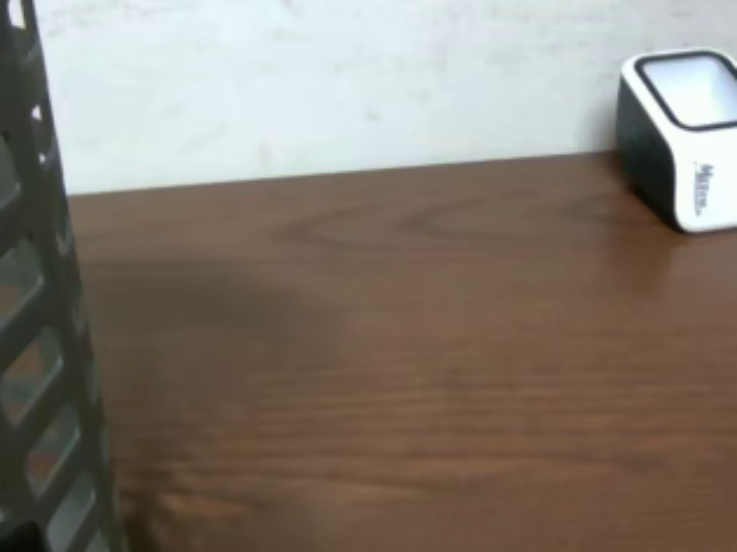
Estimate the camera's range to the point at (529, 118). Measure in cm.
Answer: 59.8 cm
Distance from the point at (520, 45) to the point at (614, 483) in cm?
Answer: 36.7 cm
How far does the point at (656, 352) lie from the point of view of this shot in cm?
Answer: 38.3 cm
What depth does the camera see the point at (295, 265) at in cm?
Answer: 48.7 cm
From where this photo was taken, how far away is the point at (448, 363) in cm?
Answer: 38.9 cm
What is the depth value of the point at (76, 326) in cm?
Answer: 19.6 cm
Taking depth into account, what's the distance between the point at (76, 326) and the point at (295, 265) in cm?
Answer: 29.4 cm
